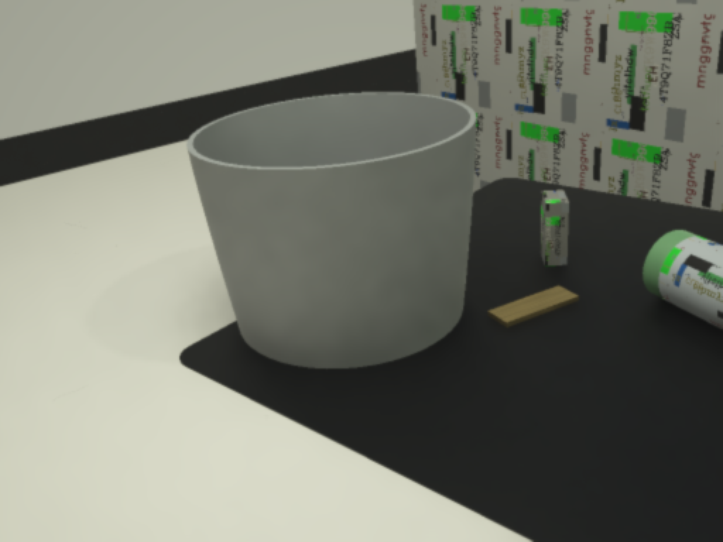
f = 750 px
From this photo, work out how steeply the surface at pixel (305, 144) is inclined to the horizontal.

86°

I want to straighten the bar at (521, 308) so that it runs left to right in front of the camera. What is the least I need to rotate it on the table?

28°

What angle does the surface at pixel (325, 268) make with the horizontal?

85°

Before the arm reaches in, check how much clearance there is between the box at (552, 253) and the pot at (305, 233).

2.8 inches

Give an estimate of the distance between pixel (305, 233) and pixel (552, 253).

9.6 inches

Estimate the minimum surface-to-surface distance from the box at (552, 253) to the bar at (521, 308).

1.7 inches

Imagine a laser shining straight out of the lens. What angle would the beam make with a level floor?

25°

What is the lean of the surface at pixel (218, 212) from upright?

5°

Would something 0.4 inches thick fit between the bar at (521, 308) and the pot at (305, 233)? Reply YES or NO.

YES

